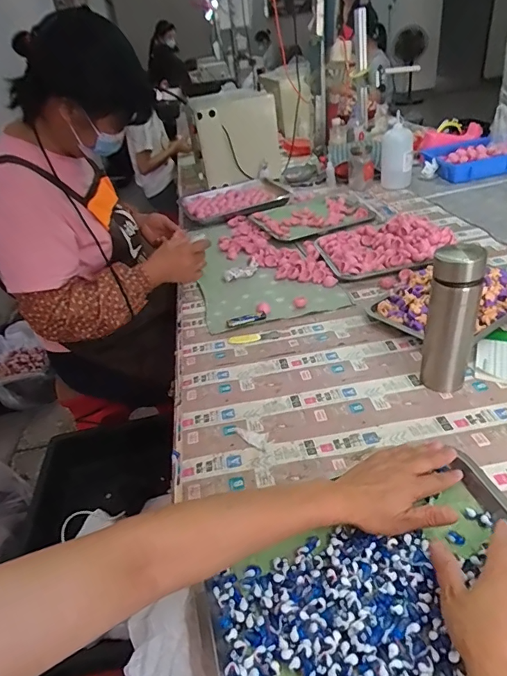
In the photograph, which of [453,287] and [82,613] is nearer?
[82,613]

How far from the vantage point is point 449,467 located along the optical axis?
1.725ft

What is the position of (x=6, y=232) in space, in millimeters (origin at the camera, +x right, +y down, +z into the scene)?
(-512, -220, 913)

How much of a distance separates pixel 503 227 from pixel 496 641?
3.184ft

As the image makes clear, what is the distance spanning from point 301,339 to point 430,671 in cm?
52.9

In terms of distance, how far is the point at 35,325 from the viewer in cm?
89.2

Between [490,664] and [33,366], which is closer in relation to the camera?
[490,664]

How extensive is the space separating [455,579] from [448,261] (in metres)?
0.358

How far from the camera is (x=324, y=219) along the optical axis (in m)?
1.222

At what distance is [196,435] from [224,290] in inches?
17.44

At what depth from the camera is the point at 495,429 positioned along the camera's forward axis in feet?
1.928

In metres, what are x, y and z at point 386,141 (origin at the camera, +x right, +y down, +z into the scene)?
(0.407, -0.601, 1.348)

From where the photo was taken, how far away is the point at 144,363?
1035 mm

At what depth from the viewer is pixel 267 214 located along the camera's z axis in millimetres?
1293

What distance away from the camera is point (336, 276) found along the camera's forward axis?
3.143ft

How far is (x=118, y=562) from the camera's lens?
1.098 ft

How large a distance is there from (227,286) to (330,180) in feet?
2.248

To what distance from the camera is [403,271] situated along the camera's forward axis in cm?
92.7

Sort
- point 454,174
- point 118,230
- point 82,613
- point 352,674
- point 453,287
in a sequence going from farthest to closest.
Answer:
point 454,174
point 118,230
point 453,287
point 352,674
point 82,613

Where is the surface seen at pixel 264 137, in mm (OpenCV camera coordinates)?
(37, -686, 1502)

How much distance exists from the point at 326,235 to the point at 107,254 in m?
0.533

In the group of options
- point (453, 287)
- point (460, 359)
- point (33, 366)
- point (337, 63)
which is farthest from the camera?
point (33, 366)

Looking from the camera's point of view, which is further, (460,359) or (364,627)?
(460,359)
